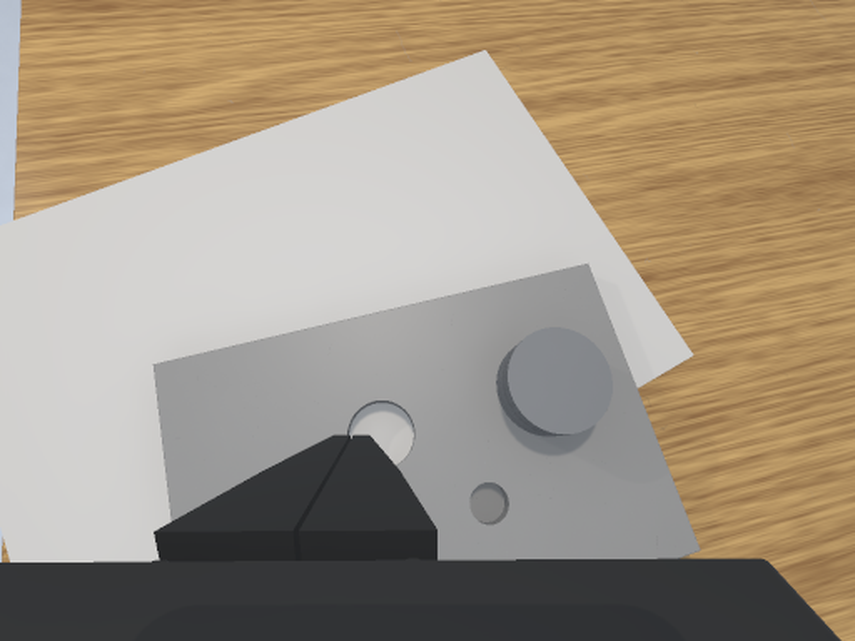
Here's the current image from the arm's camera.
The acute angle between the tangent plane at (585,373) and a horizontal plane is 0 degrees.
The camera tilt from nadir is 17 degrees.
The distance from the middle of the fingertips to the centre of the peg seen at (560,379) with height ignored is 8.8 centimeters.
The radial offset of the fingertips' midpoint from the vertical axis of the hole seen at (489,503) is 5.6 centimeters.
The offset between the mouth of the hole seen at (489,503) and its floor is 0.8 centimeters.
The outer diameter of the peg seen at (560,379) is 4.6 centimeters.
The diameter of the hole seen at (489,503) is 1.7 centimeters.
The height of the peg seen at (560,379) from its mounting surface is 2.1 centimeters.
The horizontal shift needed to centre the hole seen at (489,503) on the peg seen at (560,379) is 5.8 centimeters.
